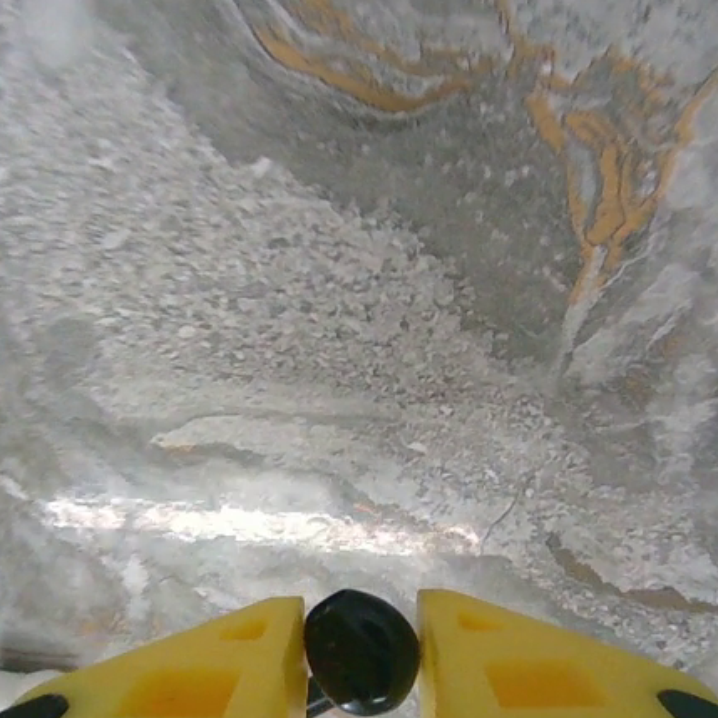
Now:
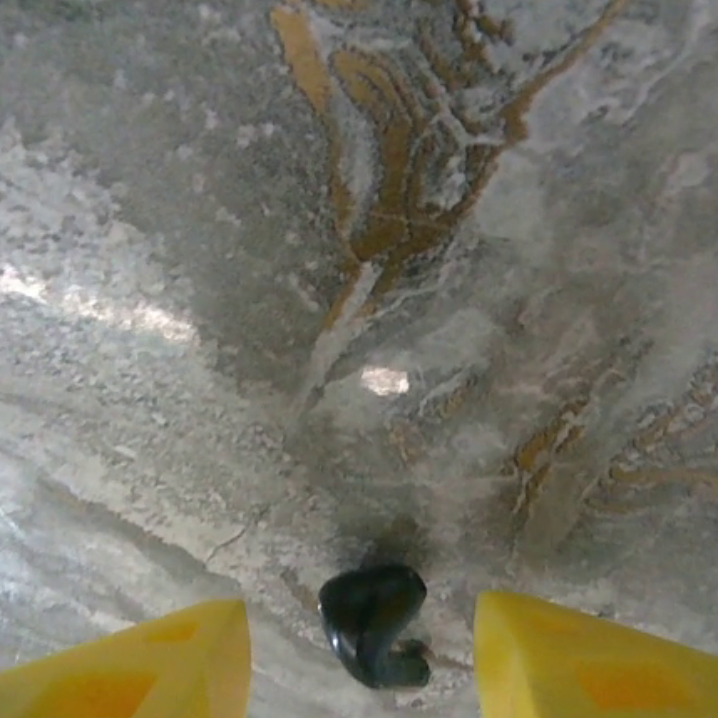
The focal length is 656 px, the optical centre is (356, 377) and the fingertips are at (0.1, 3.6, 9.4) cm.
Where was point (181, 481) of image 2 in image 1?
[462, 465]
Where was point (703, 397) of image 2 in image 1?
out of view
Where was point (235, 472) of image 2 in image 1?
[506, 446]
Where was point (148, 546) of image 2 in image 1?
[432, 540]
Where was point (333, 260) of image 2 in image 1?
[574, 250]
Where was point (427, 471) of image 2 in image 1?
[658, 407]
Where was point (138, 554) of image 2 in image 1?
[422, 552]
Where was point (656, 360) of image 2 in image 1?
out of view
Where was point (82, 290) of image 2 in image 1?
[393, 313]
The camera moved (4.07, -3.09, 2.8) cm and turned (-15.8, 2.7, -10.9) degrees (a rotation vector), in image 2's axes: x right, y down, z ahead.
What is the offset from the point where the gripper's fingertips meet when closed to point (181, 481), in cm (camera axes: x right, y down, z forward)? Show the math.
Match in image 1: (462, 465)
Lens distortion: small
With the camera's turn undone = (462, 465) rotated by (15.8, -2.7, 10.9) degrees = (429, 299)
Disparity in x = 429 − 181 = 248 px
Pixels from centre = 429 − 356 = 73 px
Depth = (focal length × move right − pixels from centre × move ahead) / disparity = (656 × 4.07 − 73 × 2.8) / 248 = (2669.92 − 204.4) / 248 = 2465.52 / 248 = 9.9 cm
Right of the camera = (x − centre x) × depth / focal length = (181 − 356) × 9.9 / 656 = -2.6 cm
Down from the camera = (y − centre y) × depth / focal length = (481 − 377) × 9.9 / 656 = 1.6 cm
Offset = (right, down, depth) − fingertips = (-2.6, 1.6, 9.9) − (0.1, 3.6, 9.4) = (-2.7, -2.0, 0.5) cm
Is that point where the fingertips would close? maybe
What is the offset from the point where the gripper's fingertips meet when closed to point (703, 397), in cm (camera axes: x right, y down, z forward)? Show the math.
Match in image 1: out of view, so can't triangulate
Depth by eye ≈ 8.0 cm
Right of the camera = (x − centre x) × depth / focal length = (703 − 356) × 8.0 / 656 = 4.2 cm
Down from the camera = (y − centre y) × depth / focal length = (397 − 377) × 8.0 / 656 = 0.2 cm
Offset = (right, down, depth) − fingertips = (4.2, 0.2, 8.0) − (0.1, 3.6, 9.4) = (4.1, -3.4, -1.4) cm
Is that point where the fingertips would close? no
